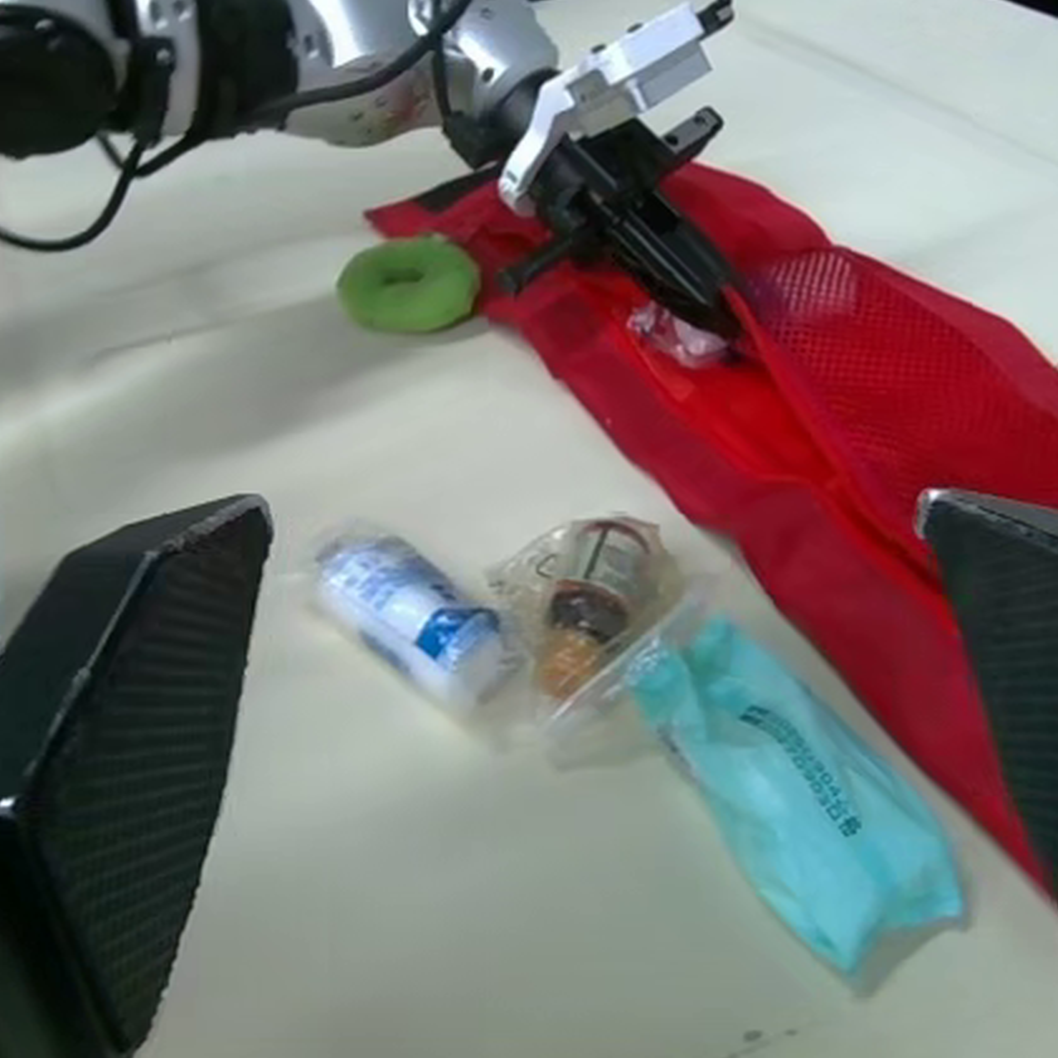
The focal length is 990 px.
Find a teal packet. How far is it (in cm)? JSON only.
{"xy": [832, 837], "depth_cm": 25.5}
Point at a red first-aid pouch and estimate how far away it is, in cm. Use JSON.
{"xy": [872, 391], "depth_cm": 38.7}
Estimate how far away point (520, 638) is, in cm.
31.5
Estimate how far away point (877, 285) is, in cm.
41.5
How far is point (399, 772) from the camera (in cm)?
28.5
